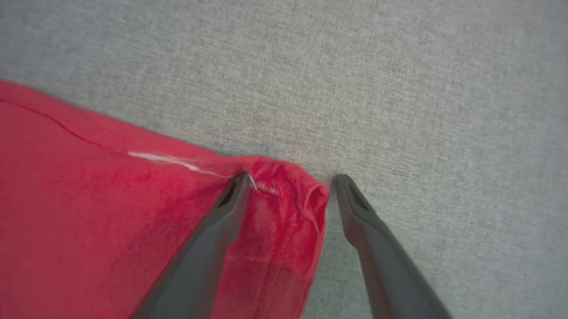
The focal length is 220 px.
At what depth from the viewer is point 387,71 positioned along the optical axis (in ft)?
0.348

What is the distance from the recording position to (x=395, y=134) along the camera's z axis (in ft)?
0.346

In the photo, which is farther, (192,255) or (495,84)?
(495,84)

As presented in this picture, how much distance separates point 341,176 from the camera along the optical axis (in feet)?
0.321

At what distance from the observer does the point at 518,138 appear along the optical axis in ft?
0.378

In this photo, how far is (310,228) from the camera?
0.094 metres

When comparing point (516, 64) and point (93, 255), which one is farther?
point (516, 64)

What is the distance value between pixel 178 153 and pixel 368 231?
0.079 m

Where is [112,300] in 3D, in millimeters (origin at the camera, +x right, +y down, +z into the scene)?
(-72, 60, 88)

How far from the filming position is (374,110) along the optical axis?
10.4 cm

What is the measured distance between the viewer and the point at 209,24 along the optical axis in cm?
9.7

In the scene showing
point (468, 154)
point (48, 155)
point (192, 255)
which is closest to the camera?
point (192, 255)

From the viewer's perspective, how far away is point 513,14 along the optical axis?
0.396ft

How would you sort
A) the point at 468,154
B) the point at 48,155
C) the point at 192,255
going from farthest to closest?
1. the point at 468,154
2. the point at 48,155
3. the point at 192,255

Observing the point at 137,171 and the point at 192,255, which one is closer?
the point at 192,255

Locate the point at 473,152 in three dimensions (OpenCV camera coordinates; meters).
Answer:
(0.099, -0.003, 0.111)

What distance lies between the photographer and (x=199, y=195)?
92 mm

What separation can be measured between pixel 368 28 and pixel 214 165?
0.099 meters

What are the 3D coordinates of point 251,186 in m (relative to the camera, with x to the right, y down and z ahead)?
(-0.014, 0.012, 0.094)

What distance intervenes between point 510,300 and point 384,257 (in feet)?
0.394

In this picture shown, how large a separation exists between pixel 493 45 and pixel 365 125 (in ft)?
0.303

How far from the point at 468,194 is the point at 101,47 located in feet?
0.614

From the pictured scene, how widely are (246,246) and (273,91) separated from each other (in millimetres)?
69
